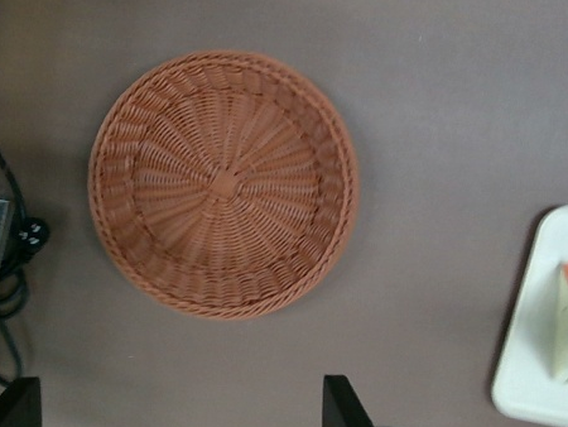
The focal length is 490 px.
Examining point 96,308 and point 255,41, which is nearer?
point 255,41

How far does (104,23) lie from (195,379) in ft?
1.456

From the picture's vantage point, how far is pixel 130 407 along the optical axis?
2.056 ft

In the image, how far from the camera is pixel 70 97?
0.550 m

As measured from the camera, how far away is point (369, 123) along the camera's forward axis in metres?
0.563

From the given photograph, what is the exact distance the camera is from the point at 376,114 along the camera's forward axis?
0.561 metres

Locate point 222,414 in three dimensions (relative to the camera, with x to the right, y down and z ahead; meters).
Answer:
(-0.079, 0.254, 0.630)

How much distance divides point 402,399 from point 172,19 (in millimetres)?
533

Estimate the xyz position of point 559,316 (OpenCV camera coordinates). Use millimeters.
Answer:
(321, 119, 599)

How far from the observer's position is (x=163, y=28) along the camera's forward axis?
0.538 m

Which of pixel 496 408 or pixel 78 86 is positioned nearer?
pixel 78 86

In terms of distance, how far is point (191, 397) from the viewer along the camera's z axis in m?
0.625

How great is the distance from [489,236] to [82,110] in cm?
49.9

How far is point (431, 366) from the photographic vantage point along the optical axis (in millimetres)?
620

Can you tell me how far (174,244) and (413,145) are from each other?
0.299 meters

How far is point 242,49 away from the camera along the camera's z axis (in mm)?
544

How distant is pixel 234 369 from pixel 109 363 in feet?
0.520

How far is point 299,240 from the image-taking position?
56.8 cm

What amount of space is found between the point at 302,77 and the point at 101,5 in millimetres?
248

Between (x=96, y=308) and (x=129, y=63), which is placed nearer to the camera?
(x=129, y=63)

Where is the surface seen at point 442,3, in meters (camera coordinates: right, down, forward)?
(0.175, -0.233, 0.539)
